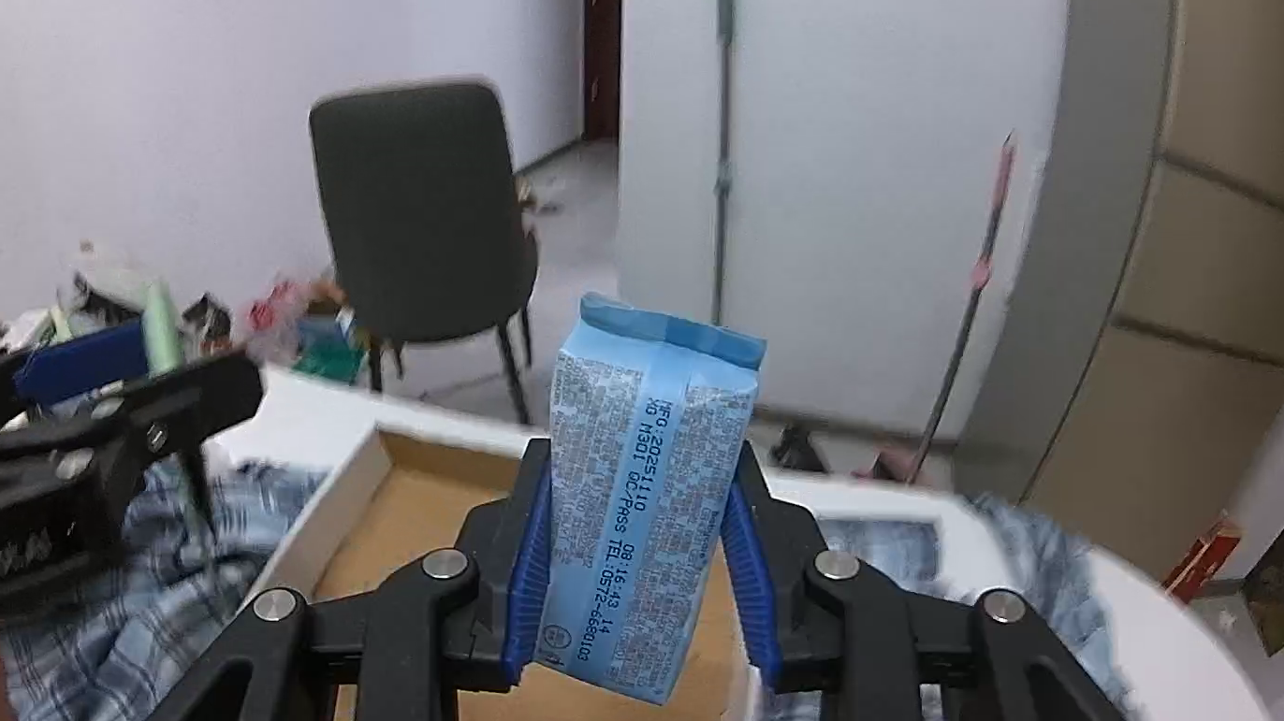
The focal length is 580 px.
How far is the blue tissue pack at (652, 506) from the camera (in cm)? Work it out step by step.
Physical size ≈ 3.2 cm
Edge pixels: (551, 480), (720, 524)
Size in the image = √((720 − 551)² + (524 − 480)²) = 175 px
Depth = focal length × physical size / size in the image = 580 × 3.2 / 175 = 10.6 cm
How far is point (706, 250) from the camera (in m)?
1.329
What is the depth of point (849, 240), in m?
1.203
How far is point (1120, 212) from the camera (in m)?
0.620
